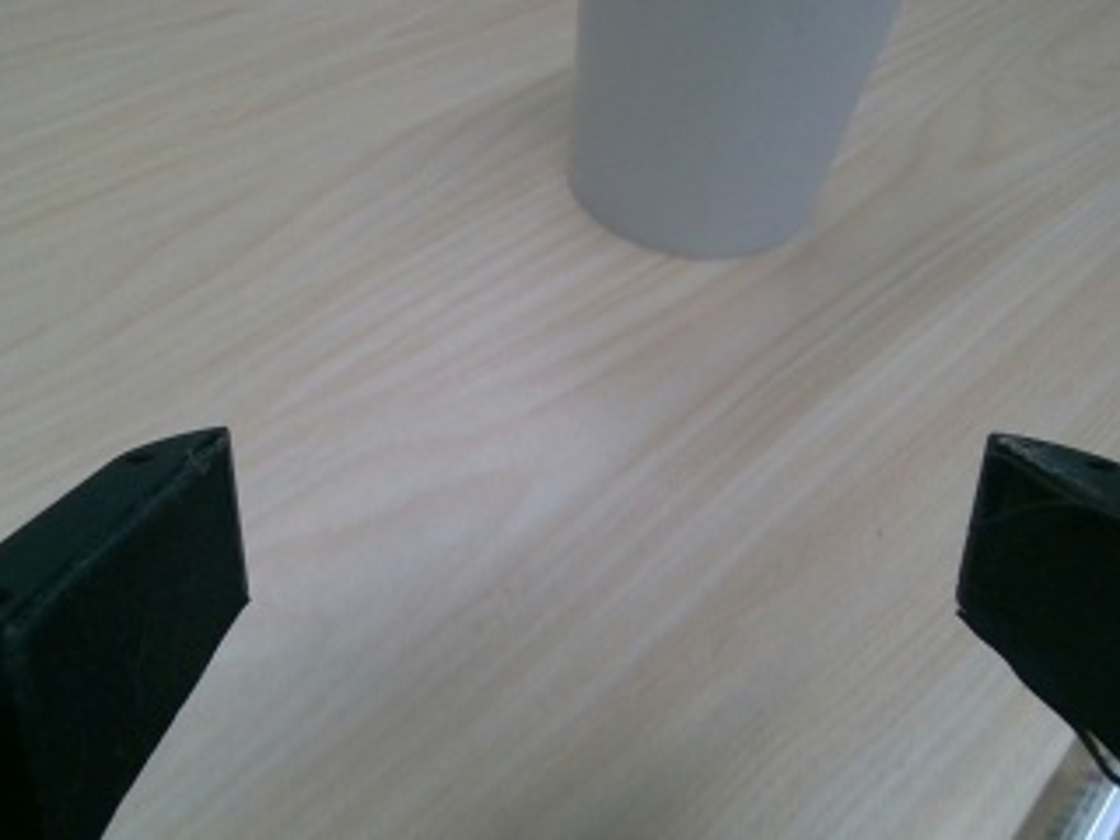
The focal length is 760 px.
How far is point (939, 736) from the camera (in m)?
0.15
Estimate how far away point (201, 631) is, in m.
0.08
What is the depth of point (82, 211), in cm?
23.8
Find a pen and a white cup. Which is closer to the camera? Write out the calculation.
Pen: pixel (1100, 806), depth ~ 14.4 cm
White cup: pixel (719, 113), depth ~ 19.5 cm
Depths: 14.4 < 19.5
Answer: pen
